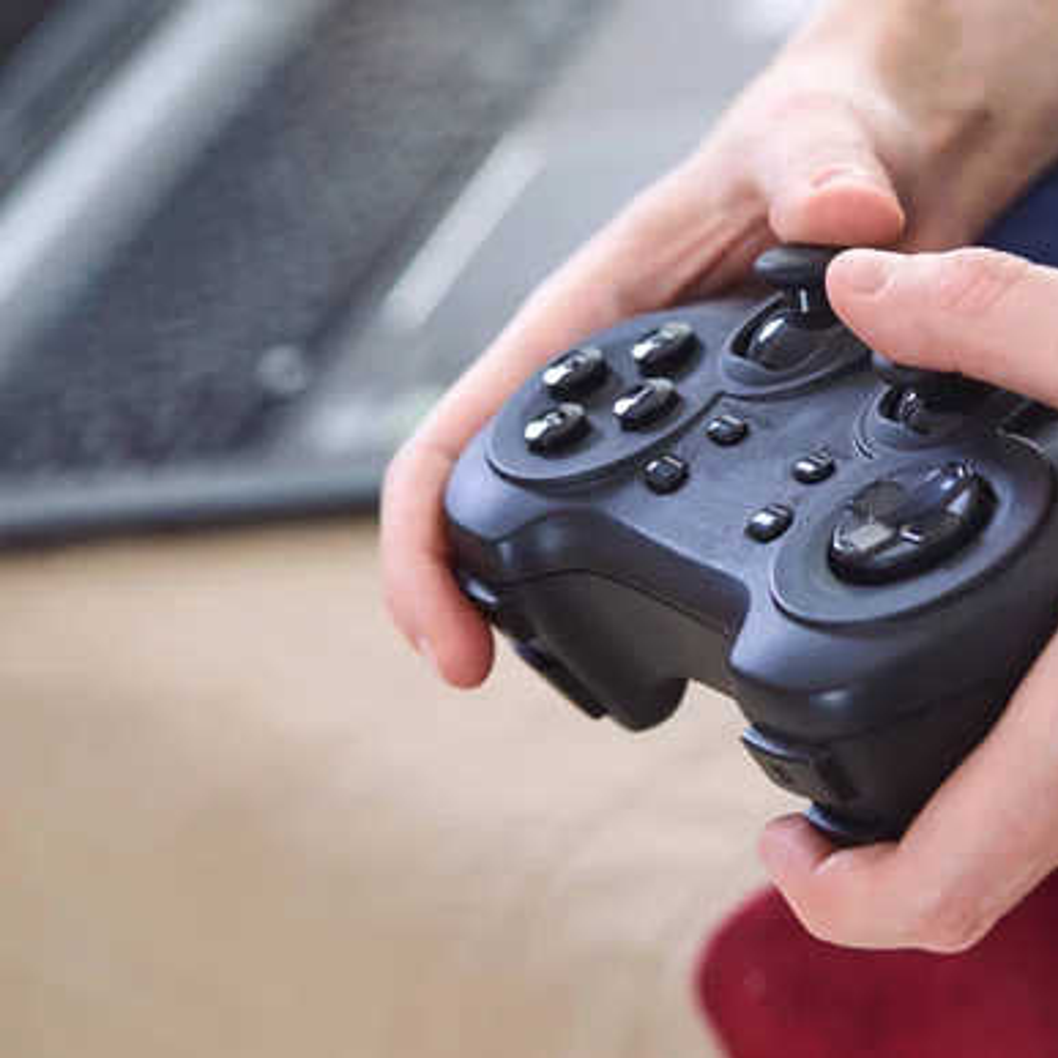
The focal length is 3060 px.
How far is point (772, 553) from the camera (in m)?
0.492
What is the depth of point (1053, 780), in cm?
46.9
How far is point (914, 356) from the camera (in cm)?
49.9
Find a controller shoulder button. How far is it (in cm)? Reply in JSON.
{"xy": [799, 766], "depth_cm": 47.3}
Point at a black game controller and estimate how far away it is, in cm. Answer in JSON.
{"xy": [780, 542], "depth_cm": 49.3}
